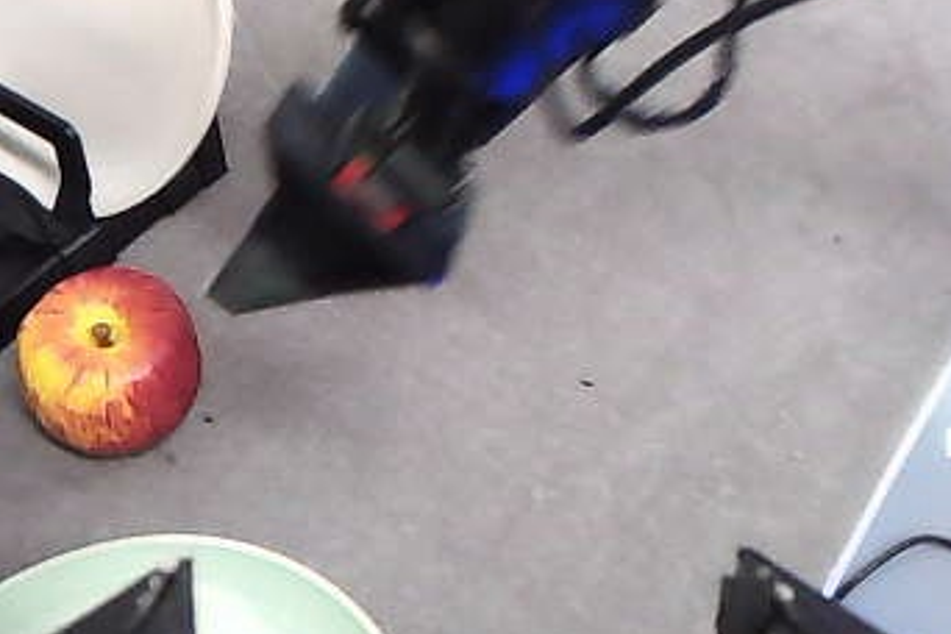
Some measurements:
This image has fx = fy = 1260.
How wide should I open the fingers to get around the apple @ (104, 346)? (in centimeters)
Around 6.8 cm.
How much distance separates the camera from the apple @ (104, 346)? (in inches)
Around 19.6 in.
